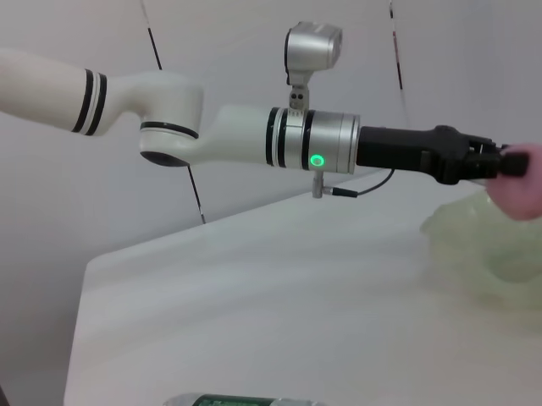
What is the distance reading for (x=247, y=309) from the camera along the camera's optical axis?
56.8 centimetres

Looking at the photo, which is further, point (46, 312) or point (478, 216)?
point (46, 312)

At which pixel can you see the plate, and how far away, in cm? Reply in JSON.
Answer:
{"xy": [492, 249], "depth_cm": 52.9}

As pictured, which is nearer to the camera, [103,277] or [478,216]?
[478,216]

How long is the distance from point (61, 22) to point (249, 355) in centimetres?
54.9

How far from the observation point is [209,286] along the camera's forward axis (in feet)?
2.11

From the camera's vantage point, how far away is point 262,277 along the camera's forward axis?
63.7cm

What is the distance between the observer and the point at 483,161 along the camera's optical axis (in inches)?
17.60

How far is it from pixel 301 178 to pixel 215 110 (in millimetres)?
199

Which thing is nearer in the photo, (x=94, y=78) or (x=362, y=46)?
(x=94, y=78)

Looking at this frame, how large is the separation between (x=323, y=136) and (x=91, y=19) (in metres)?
0.46

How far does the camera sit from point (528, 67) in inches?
24.41

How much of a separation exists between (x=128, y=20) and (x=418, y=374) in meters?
0.63

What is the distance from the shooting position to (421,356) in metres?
0.43

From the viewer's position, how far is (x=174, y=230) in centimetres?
87.7

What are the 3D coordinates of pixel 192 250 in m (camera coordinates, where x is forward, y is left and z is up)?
(0.774, 0.127, -0.071)

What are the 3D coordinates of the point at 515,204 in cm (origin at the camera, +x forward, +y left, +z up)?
(44.7, -20.6, 0.0)

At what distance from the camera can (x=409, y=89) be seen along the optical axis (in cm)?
87.5
